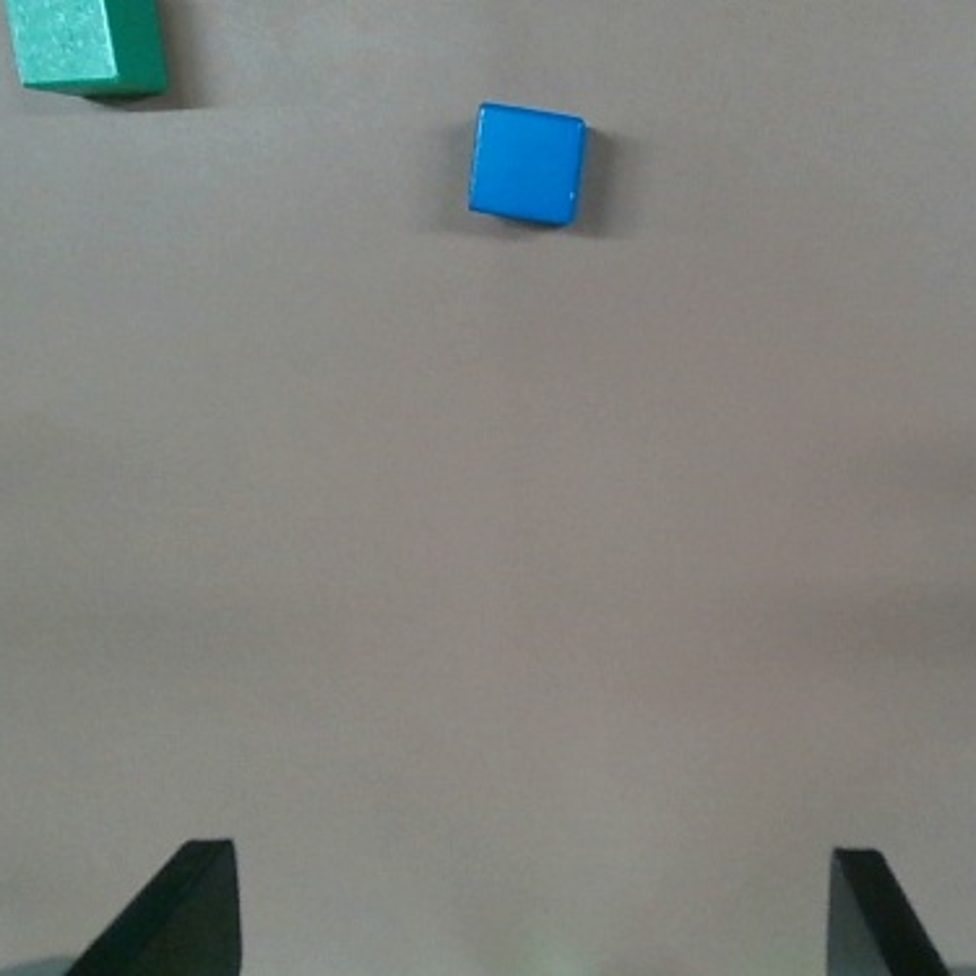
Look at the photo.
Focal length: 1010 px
Prompt: How far must you still advance to be level with the blue block seen at column 527, row 170? Use a full sentence.
Response: Along where the gripper points, the separation between its tips and the blue block seen at column 527, row 170 is 13.4 inches.

Prompt: how far to strafe and how far to raise or lower to aim at the blue block seen at column 527, row 170
Use a full sentence.
Response: Depth aside, aligning with the blue block seen at column 527, row 170 needs a move of 1.0 inches left and 7.2 inches up.

